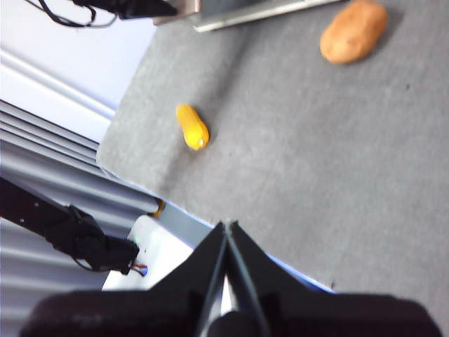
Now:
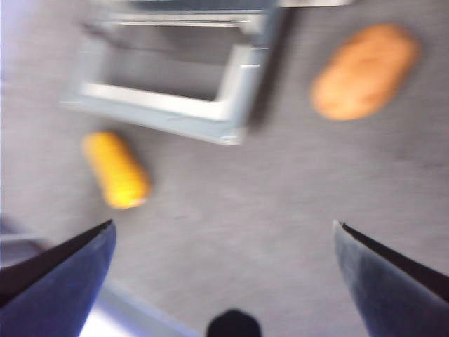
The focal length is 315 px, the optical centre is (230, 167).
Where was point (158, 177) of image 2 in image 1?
[219, 130]
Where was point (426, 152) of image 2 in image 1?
[402, 79]
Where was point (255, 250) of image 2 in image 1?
[277, 167]
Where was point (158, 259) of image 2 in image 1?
[211, 184]
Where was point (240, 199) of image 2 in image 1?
[272, 134]
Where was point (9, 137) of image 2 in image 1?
[129, 123]
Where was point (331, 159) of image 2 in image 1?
[337, 96]
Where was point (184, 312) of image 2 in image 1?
[223, 217]
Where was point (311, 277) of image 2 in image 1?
[314, 178]
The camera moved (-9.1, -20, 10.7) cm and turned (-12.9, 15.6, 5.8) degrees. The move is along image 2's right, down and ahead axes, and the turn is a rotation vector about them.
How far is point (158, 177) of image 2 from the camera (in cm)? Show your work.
Same point in image 1: (219, 130)
Lens distortion: small
Corrected for the turn = (219, 130) rotated by (12.9, -15.6, -5.8) degrees = (119, 57)
Shift in y = 57 - 177 = -120 px
Pixels from centre = 57 - 167 = -110 px
Depth = (focal length * move down - pixels from centre * move ahead) / shift = (315 * (-20) - (-110) * 10.7) / (-120) = (-6300 - (-1177)) / (-120) = -5123 / (-120) = 42.7 cm
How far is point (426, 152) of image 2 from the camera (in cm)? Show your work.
Same point in image 1: (402, 79)
Lens distortion: small
Corrected for the turn = (402, 79) rotated by (12.9, -15.6, -5.8) degrees = (301, -4)
Shift in y = -4 - 152 = -156 px
Pixels from centre = -4 - 167 = -171 px
Depth = (focal length * move down - pixels from centre * move ahead) / shift = (315 * (-20) - (-171) * 10.7) / (-156) = (-6300 - (-1829.7)) / (-156) = -4470.3 / (-156) = 28.7 cm
